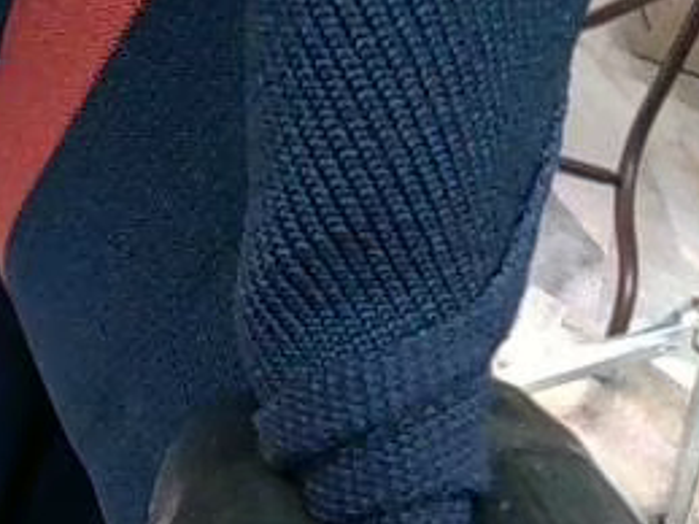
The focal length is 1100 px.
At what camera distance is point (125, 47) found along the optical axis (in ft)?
0.38

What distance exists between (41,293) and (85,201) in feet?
0.05

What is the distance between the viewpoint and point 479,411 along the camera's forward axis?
73 mm

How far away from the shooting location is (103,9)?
0.389 feet

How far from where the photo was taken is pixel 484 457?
7.2 centimetres

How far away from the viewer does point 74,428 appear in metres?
0.13

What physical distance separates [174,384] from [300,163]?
47 mm

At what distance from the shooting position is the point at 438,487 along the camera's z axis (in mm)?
69

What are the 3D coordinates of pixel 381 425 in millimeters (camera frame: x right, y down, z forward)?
(2, 10, 69)

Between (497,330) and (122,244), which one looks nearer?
(497,330)

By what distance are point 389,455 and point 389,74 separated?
23 millimetres

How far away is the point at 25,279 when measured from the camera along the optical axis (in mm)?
134

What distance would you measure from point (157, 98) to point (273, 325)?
0.05 metres

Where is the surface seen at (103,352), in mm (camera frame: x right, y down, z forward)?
(-28, 10, 121)

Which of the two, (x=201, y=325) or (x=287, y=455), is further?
(x=201, y=325)

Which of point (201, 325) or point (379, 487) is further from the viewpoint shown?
point (201, 325)

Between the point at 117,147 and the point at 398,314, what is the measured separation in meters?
0.06

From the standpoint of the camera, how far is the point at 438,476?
0.228 ft

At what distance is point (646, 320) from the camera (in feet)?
4.40

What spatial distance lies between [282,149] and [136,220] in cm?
5.1

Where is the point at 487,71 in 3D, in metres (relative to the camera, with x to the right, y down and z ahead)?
(0.008, -0.011, 0.070)
